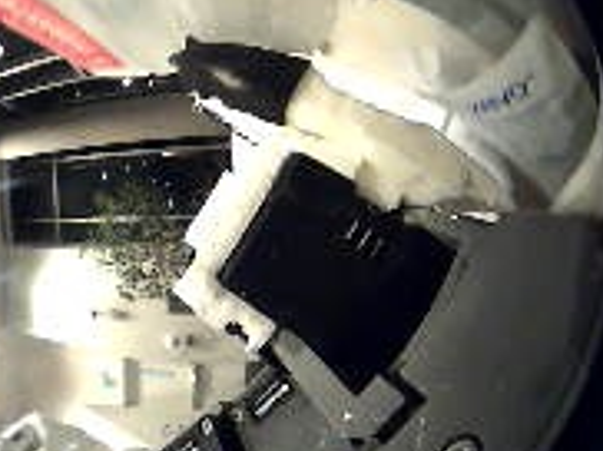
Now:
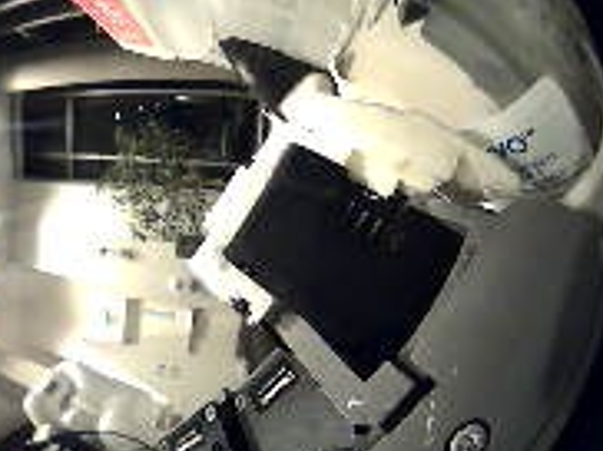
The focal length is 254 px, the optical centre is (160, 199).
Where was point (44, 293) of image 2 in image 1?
[41, 359]
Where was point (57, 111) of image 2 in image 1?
[43, 177]
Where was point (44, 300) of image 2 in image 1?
[41, 366]
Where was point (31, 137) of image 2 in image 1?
[18, 203]
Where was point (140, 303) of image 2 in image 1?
[138, 363]
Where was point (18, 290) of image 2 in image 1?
[13, 356]
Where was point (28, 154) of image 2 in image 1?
[16, 219]
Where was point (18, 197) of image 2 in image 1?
[8, 262]
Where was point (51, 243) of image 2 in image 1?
[43, 307]
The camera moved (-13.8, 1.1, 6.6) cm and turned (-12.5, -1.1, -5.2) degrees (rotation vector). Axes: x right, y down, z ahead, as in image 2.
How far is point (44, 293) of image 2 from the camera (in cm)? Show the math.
Same point in image 1: (41, 359)
Lens distortion: too large to triangulate
Estimated depth ≈ 417.1 cm
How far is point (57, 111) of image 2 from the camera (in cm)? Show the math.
Same point in image 1: (43, 177)
Lens distortion: too large to triangulate
Estimated depth ≈ 411.8 cm
